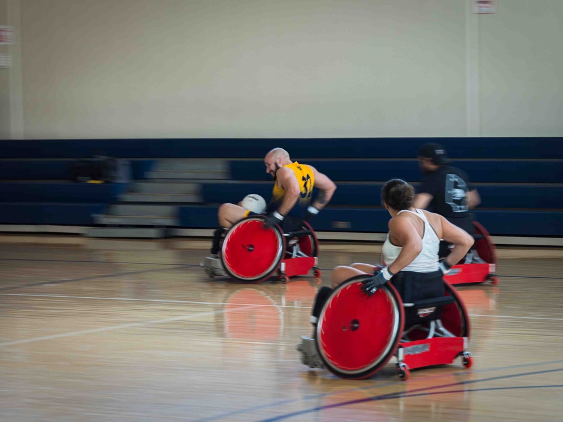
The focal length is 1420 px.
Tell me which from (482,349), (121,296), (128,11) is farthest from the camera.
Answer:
(128,11)

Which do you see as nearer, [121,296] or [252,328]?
[252,328]

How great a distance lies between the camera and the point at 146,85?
21.8 meters

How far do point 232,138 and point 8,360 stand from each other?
13241 mm

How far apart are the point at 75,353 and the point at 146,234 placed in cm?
1068

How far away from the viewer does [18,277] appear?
41.9ft

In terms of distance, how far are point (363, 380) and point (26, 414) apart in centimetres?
162

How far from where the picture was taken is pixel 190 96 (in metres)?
21.4

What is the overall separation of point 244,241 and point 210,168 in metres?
8.62

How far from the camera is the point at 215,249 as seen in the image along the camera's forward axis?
11955 mm

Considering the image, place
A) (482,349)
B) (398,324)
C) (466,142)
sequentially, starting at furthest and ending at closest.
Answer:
1. (466,142)
2. (482,349)
3. (398,324)

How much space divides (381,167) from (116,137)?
5.54m

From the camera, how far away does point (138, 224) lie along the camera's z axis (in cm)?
1879

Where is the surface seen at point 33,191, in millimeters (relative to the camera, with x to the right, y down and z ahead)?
(-3464, -268, 19870)

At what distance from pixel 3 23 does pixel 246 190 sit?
6.37 metres

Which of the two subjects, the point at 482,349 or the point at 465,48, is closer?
the point at 482,349

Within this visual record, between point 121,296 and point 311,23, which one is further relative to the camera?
point 311,23

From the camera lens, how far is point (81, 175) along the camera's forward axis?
65.7ft

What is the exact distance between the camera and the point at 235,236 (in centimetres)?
1149

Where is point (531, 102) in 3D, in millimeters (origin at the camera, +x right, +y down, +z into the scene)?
(3293, -1427, 18693)

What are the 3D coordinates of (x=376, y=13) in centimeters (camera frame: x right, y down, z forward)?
(132, -274, 1973)

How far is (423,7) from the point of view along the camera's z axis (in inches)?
761

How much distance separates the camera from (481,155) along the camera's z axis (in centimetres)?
1826
